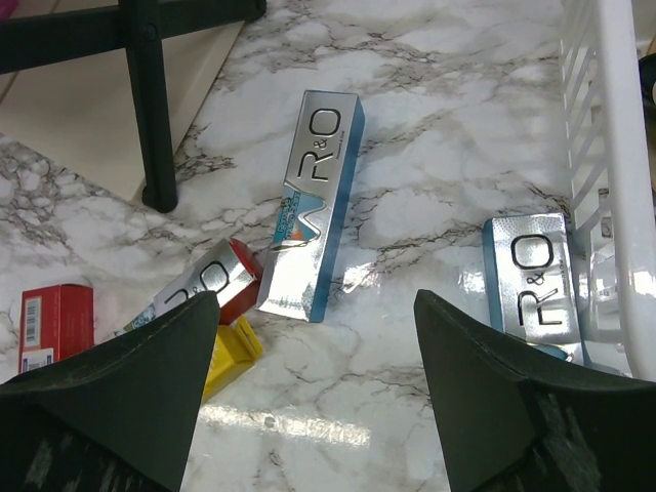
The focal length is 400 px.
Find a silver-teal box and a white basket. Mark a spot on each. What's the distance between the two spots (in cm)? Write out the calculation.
Silver-teal box: pixel (297, 277), depth ≈ 30.8 cm
White basket: pixel (613, 230), depth ≈ 15.5 cm
Difference in the image plane ≈ 13.8 cm
Depth difference = 30.8 − 15.5 = 15.3 cm
Straight-line distance = √(difference in the image plane² + depth difference²) = √(13.8² + 15.3²) = 20.6 cm
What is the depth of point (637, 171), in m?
0.148
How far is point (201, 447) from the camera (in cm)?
34.8
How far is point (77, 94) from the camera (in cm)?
41.8
